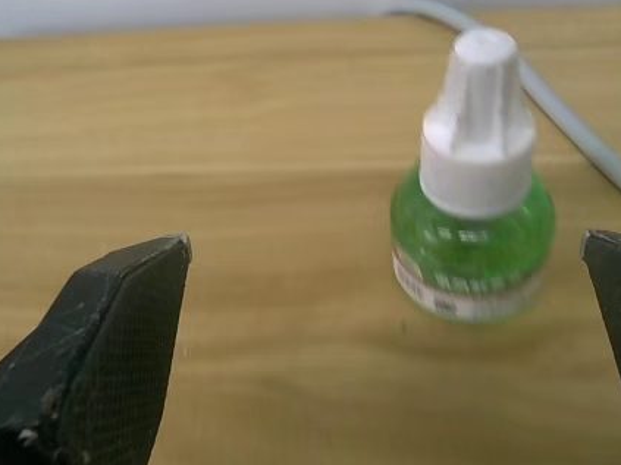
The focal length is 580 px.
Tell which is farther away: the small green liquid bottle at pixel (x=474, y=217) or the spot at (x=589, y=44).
The spot at (x=589, y=44).
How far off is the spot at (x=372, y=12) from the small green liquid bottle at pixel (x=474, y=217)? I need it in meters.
Approx. 0.212 m.
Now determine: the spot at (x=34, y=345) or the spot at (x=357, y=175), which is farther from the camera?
The spot at (x=357, y=175).
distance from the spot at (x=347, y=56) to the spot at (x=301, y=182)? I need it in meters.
Approx. 0.088 m.
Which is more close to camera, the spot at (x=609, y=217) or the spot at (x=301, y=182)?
The spot at (x=609, y=217).
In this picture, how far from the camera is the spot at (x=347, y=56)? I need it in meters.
Approx. 0.275 m.
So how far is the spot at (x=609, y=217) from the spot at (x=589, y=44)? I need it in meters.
Approx. 0.105 m.
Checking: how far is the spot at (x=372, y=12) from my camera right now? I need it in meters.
Approx. 0.322 m.
